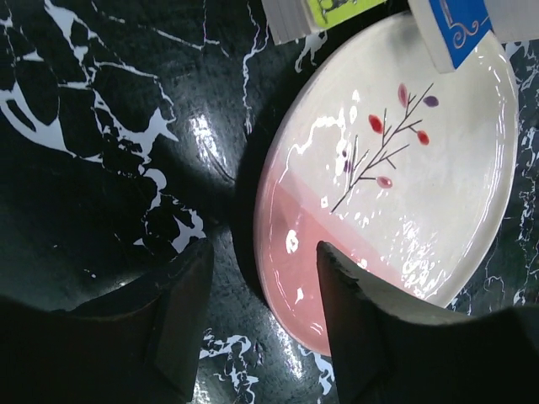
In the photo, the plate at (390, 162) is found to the right of the gripper.
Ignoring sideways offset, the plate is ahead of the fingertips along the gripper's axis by 0.056 m.
